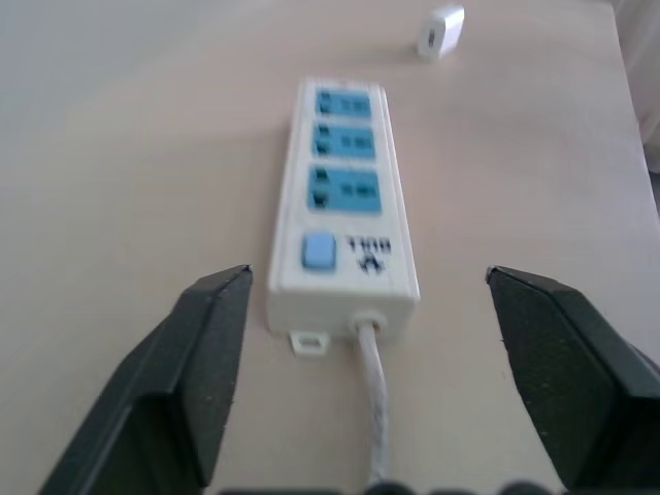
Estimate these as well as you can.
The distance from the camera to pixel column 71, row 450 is 5.4 centimeters.
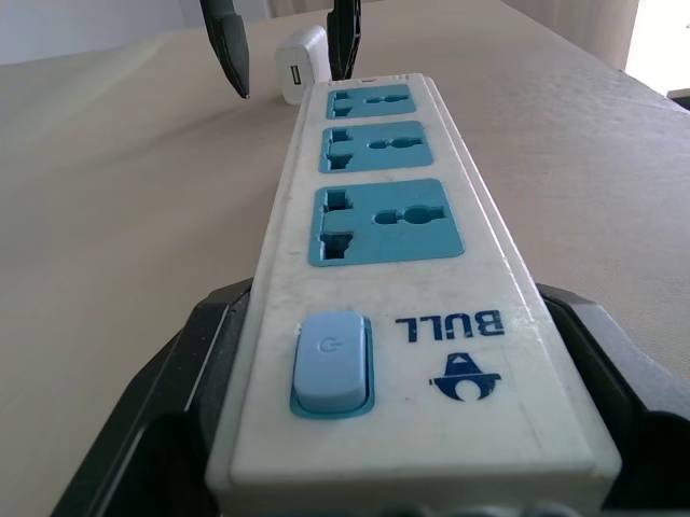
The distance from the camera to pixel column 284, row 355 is 6.8 centimeters.
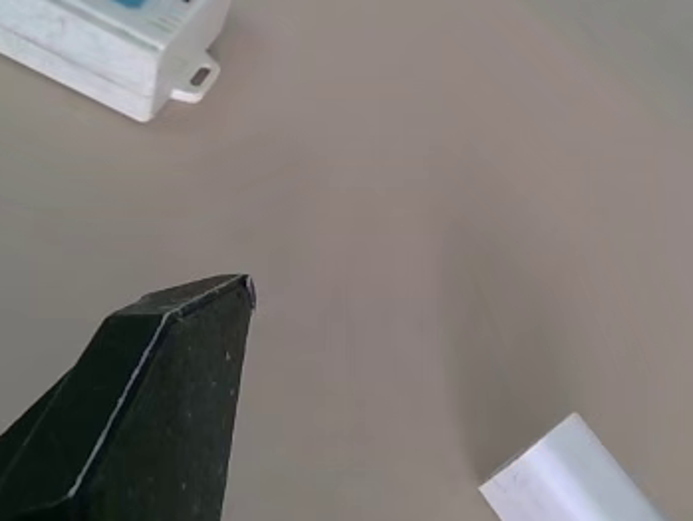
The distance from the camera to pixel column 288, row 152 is 24.6 centimeters.
